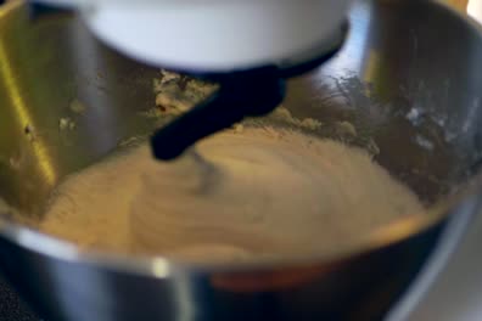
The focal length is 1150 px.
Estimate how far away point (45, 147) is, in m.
0.538
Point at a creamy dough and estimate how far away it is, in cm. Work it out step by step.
Pixel: (230, 197)
Endpoints: (48, 212), (409, 190)
Size in pixels = sqrt((409 - 48)**2 + (212 - 190)**2) = 362 px
Physical size ~ 16.5 cm
Depth = focal length * physical size / size in pixels = 1150 * 16.5 / 362 = 52.4 cm
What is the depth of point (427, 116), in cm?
52.4
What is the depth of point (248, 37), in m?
0.377
